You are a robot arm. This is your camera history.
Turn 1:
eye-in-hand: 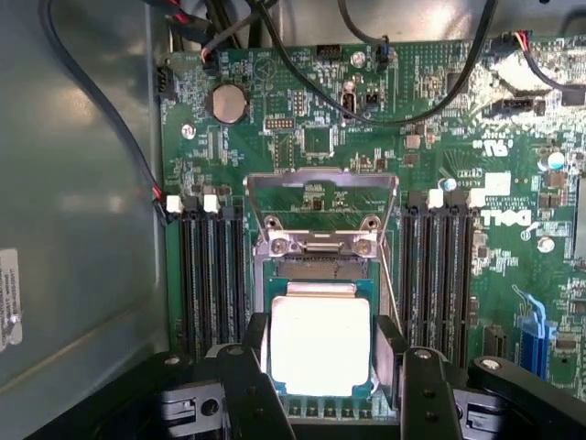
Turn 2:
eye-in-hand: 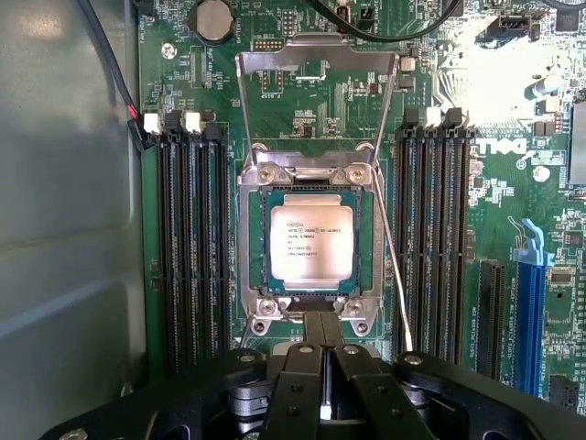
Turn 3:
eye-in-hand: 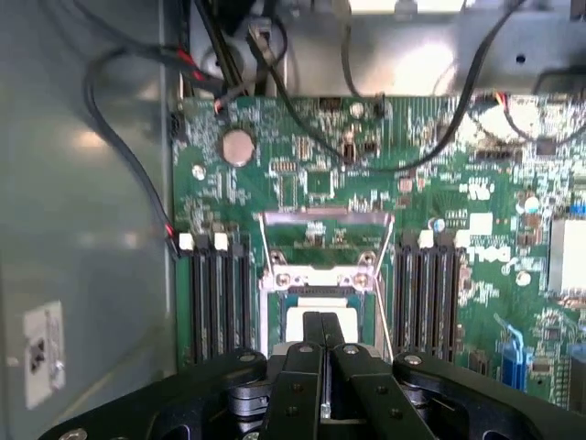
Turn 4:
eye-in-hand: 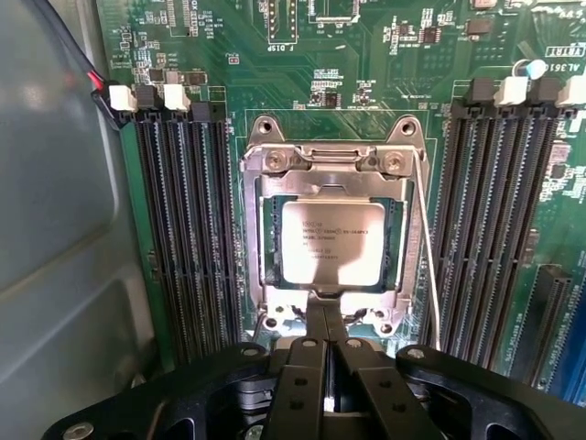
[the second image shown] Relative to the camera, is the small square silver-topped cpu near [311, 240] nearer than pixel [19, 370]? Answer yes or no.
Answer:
no
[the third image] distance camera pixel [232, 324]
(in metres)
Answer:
The camera is 0.225 meters from pixel [232, 324].
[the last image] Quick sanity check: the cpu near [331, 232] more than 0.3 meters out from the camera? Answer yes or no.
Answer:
no
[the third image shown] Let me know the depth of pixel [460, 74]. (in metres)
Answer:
I'd estimate 0.221 meters.
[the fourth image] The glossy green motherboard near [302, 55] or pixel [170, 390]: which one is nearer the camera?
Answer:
I'd say pixel [170, 390].
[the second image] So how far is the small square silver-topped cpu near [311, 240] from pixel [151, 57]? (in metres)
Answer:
Best guess: 0.129 meters.
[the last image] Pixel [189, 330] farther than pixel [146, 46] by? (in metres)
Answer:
by 0.047 meters
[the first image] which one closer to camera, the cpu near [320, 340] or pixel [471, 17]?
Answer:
The cpu near [320, 340] sits closer.
